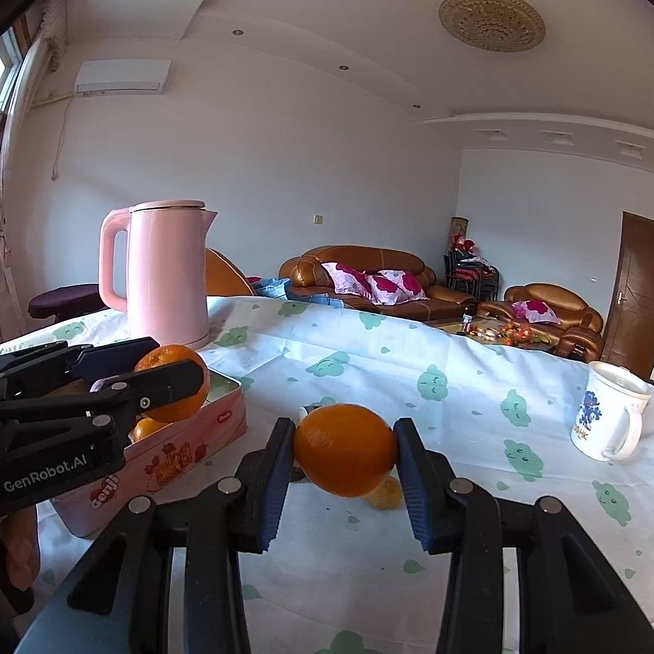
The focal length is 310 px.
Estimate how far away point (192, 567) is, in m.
0.046
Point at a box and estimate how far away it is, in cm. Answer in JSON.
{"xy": [180, 445], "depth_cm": 20.5}
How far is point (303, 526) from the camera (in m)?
0.184
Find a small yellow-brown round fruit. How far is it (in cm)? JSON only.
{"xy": [387, 496], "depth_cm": 20.0}
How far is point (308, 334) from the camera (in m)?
0.478
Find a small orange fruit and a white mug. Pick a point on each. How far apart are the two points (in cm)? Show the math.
Small orange fruit: pixel (345, 448), depth ~ 10.2 cm
White mug: pixel (599, 441), depth ~ 25.0 cm
Offset across the image ~ 30.5 cm
Depth offset = 25.0 - 10.2 = 14.8 cm
Total distance = sqrt(offset across the image**2 + depth offset**2) = sqrt(30.5**2 + 14.8**2) = 33.9 cm
